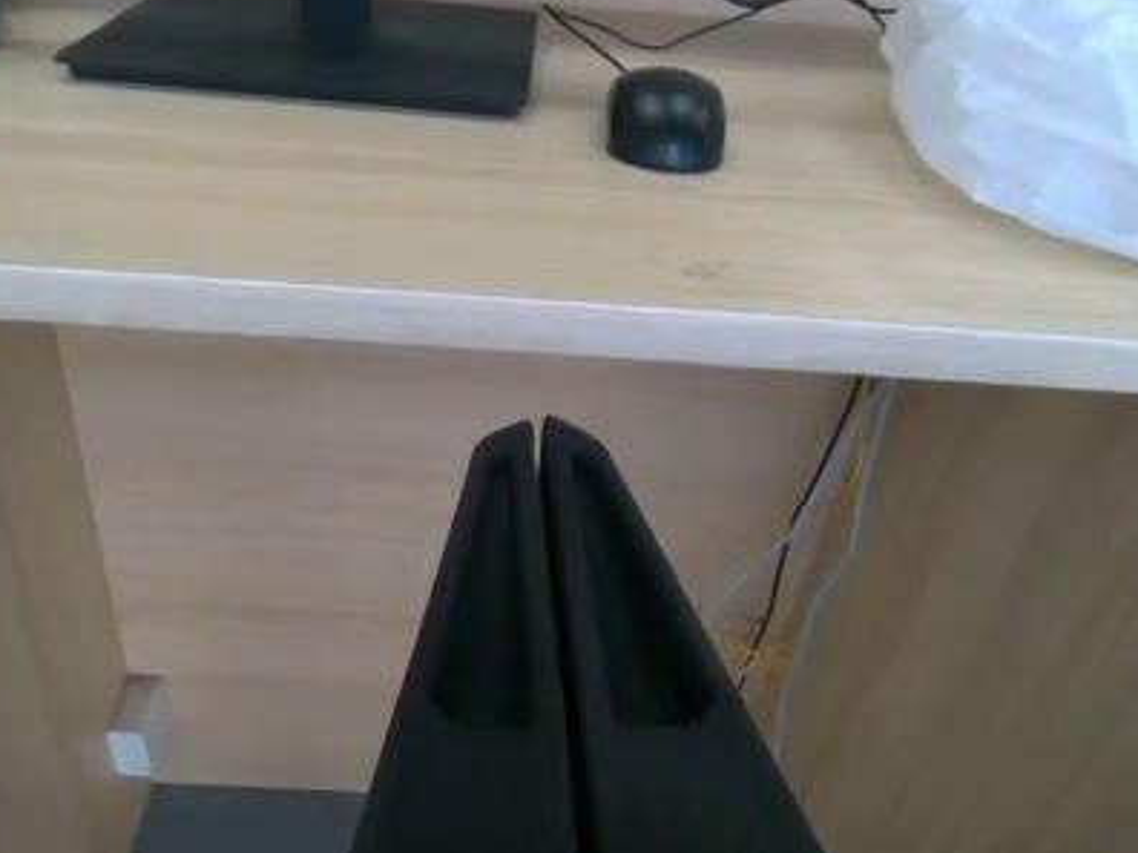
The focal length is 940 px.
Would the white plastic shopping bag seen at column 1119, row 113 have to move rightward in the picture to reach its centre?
no

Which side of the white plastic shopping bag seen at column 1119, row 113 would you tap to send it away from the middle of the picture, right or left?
left

